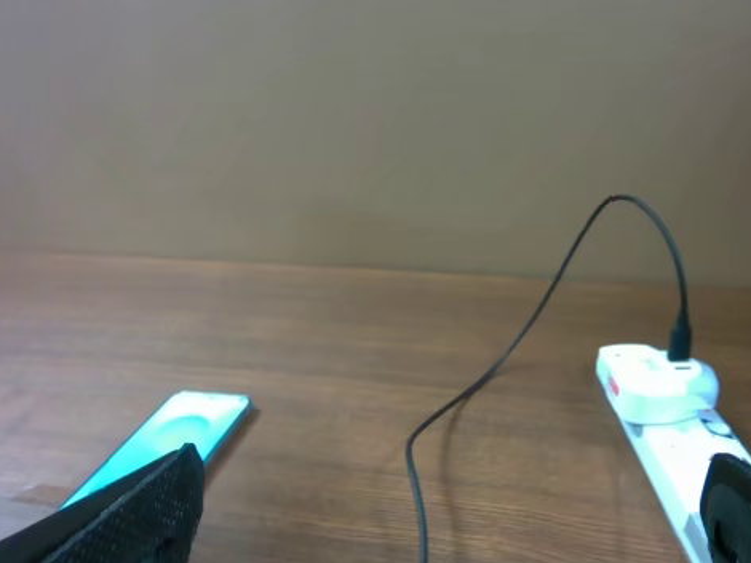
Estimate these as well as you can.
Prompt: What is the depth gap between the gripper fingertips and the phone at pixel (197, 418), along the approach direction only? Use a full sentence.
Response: Along where the gripper points, the separation between its tips and the phone at pixel (197, 418) is 9.2 in.

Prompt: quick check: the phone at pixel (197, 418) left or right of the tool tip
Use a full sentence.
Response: The phone at pixel (197, 418) is positioned to the gripper's left.

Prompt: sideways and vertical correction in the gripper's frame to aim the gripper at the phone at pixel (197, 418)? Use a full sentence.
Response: In the end effector's frame, pointing the fingers straight at the phone at pixel (197, 418) calls for a shift of 7.6 in to the left and 7.0 in down.

